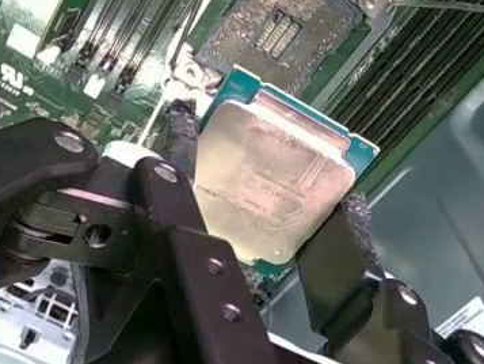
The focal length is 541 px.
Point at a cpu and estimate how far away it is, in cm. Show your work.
Location: (281, 170)
Edge pixels: (198, 137), (328, 214)
Size in the image = sqrt((328 - 198)**2 + (214 - 137)**2) = 151 px
True size ~ 4.2 cm
Distance from the camera = focal length * true size / size in the image = 541 * 4.2 / 151 = 15.0 cm
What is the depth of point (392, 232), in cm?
25.6
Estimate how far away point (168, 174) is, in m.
0.11
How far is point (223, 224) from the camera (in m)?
0.15
